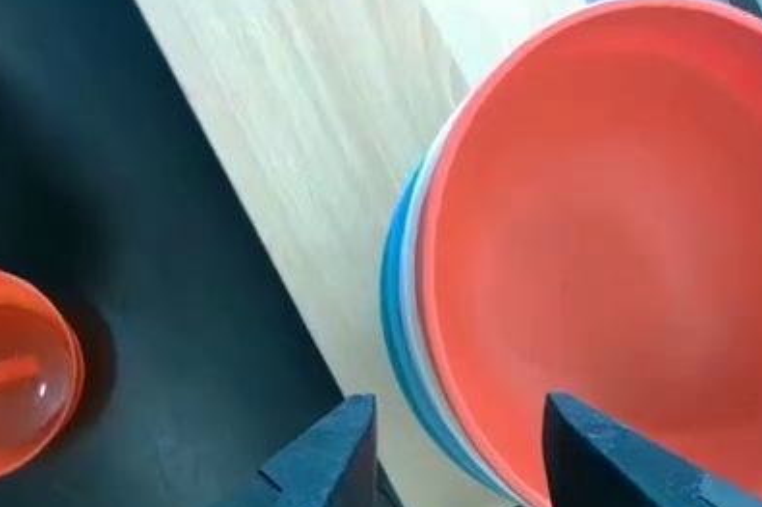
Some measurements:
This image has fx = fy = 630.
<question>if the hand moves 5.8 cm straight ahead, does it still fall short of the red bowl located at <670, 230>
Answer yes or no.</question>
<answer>yes</answer>
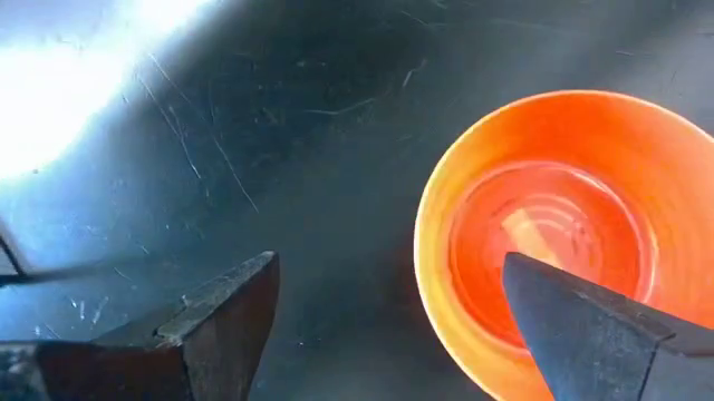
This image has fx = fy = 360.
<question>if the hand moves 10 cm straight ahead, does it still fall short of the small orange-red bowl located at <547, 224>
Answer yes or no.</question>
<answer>no</answer>
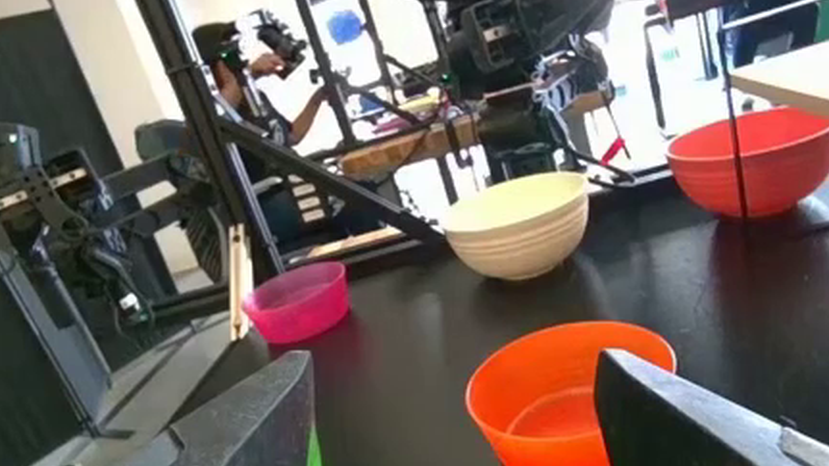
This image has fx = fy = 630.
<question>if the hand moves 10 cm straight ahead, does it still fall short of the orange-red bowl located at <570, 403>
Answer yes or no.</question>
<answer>yes</answer>
